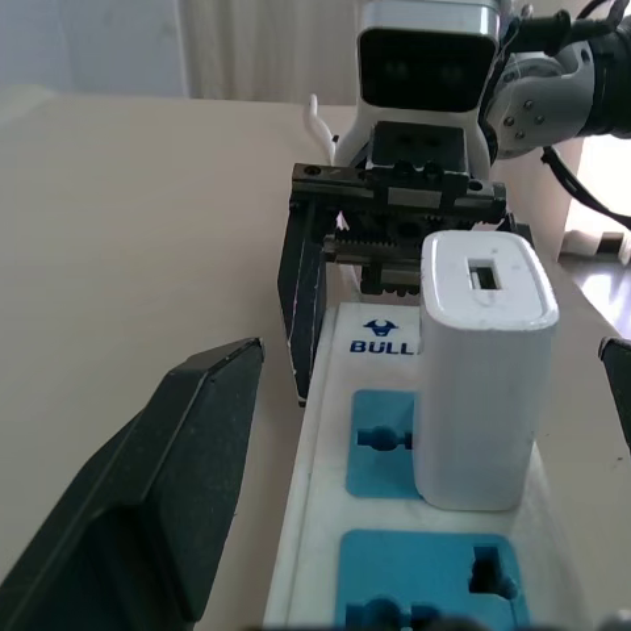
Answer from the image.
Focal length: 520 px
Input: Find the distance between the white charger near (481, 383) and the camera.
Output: 9.3cm.
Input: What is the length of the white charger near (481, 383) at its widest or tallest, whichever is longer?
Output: 6.0cm.
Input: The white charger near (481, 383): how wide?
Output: 2.3cm.
